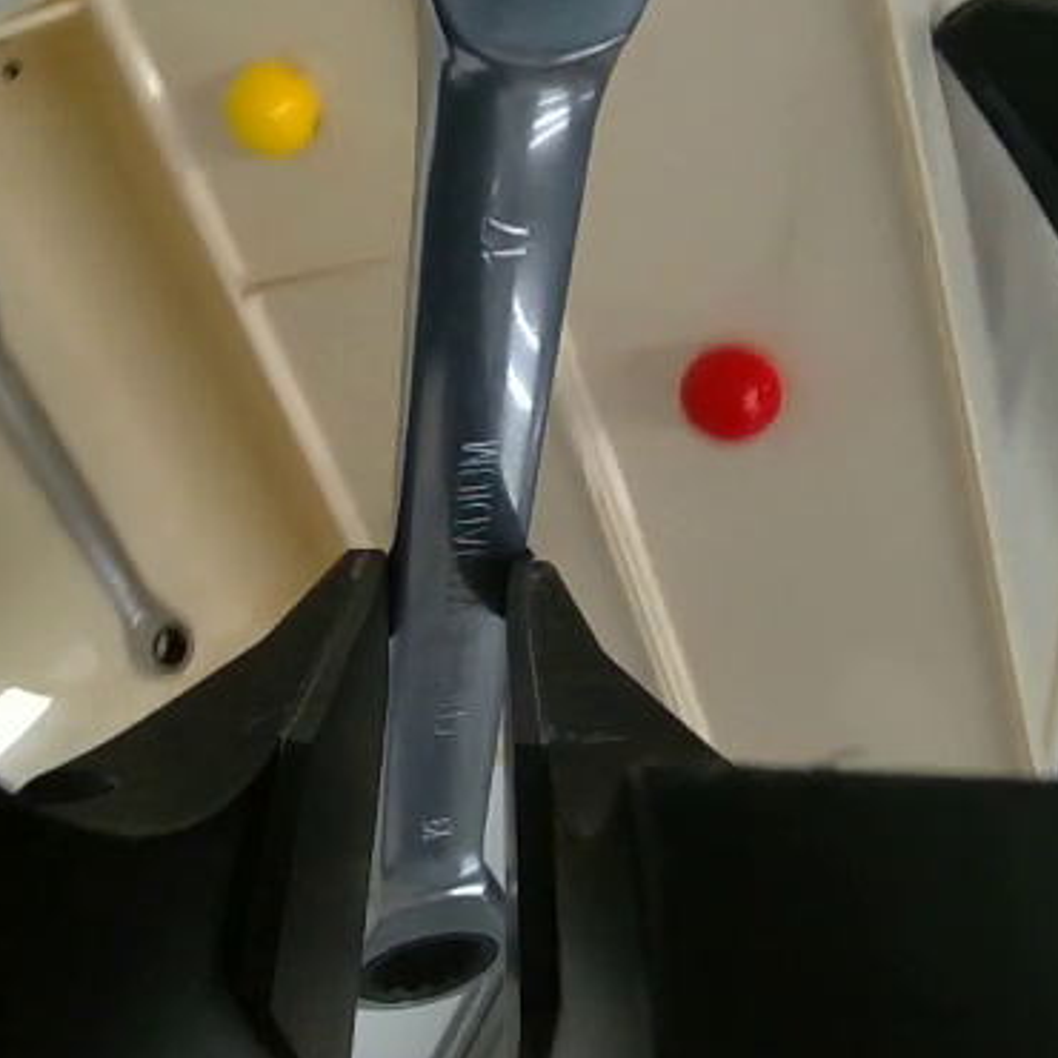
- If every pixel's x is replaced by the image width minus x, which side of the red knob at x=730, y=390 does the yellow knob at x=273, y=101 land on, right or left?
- right
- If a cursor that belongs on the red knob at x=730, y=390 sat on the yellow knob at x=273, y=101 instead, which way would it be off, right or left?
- left
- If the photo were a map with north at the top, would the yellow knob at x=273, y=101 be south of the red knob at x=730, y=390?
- no
